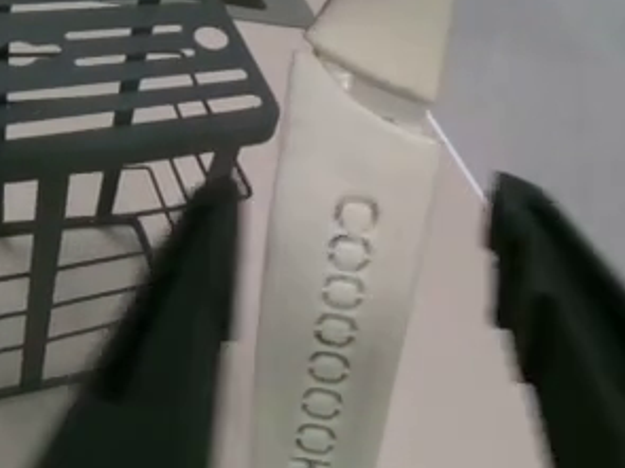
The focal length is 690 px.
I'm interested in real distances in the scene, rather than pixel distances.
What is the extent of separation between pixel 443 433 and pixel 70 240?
0.286m

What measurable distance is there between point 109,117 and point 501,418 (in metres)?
0.375

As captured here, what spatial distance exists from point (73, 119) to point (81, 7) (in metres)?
0.073

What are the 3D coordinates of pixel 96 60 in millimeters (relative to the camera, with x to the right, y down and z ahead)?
(-88, -71, 279)

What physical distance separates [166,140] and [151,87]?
3.0 cm

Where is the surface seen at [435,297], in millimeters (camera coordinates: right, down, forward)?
(98, 52, 559)

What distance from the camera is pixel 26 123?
25.5 centimetres

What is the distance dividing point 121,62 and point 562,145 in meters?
0.507

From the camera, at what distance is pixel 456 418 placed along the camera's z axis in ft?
1.626

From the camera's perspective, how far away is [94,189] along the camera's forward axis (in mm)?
492

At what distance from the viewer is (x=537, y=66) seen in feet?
2.257

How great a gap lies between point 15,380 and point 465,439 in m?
0.297

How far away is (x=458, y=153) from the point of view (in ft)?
2.279

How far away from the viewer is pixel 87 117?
26.5cm

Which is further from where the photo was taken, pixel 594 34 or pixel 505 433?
pixel 594 34

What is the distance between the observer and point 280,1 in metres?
0.727

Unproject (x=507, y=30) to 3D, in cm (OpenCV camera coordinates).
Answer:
(20.4, -21.4, 71.7)

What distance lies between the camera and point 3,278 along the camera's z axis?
1.393ft

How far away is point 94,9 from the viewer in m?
0.295
